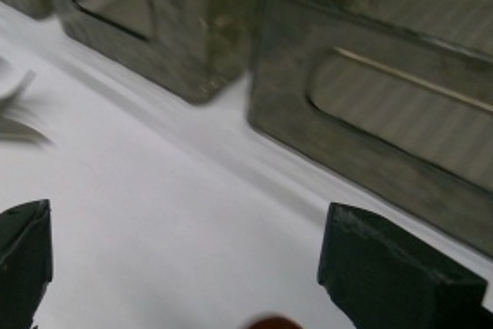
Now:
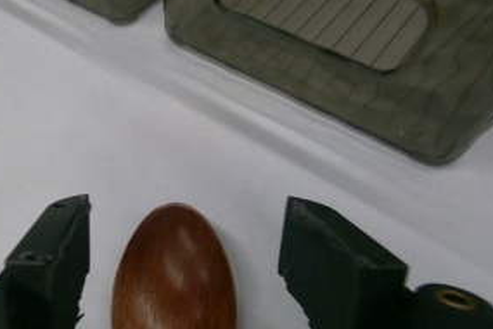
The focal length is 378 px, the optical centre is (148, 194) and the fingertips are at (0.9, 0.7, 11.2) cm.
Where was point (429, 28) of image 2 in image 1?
out of view
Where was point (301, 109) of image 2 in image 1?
[389, 208]
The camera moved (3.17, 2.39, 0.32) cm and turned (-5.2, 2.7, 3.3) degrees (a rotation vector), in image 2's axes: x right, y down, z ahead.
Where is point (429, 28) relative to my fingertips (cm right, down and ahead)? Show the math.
Match in image 1: out of view, so can't triangulate
Estimated depth ≈ 11.8 cm
Right of the camera = (x - centre x) × depth / focal length = (429 - 148) × 11.8 / 378 = 8.8 cm
Down from the camera = (y - centre y) × depth / focal length = (28 - 194) × 11.8 / 378 = -5.2 cm
From the fingertips = (right, down, depth) - fingertips = (8.8, -5.2, 11.8) - (0.9, 0.7, 11.2) = (7.9, -5.9, 0.6) cm
Between the fingers? no
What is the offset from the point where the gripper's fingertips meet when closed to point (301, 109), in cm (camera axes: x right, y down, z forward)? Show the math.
Match in image 1: (389, 208)
Lens distortion: small
Corrected for the turn = (389, 208) rotated by (5.2, -2.7, -3.3) degrees = (365, 161)
Shift in x = 365 - 301 = 64 px
Pixels from centre = 365 - 148 = 217 px
Depth = (focal length × move right - pixels from centre × move ahead) / shift = (378 × 3.17 - 217 × 0.32) / 64 = (1198.26 - 69.44) / 64 = 1128.82 / 64 = 17.6 cm
Right of the camera = (x - centre x) × depth / focal length = (301 - 148) × 17.6 / 378 = 7.1 cm
Down from the camera = (y - centre y) × depth / focal length = (109 - 194) × 17.6 / 378 = -4.0 cm
From the fingertips = (right, down, depth) - fingertips = (7.1, -4.0, 17.6) - (0.9, 0.7, 11.2) = (6.2, -4.7, 6.4) cm
Between the fingers? no
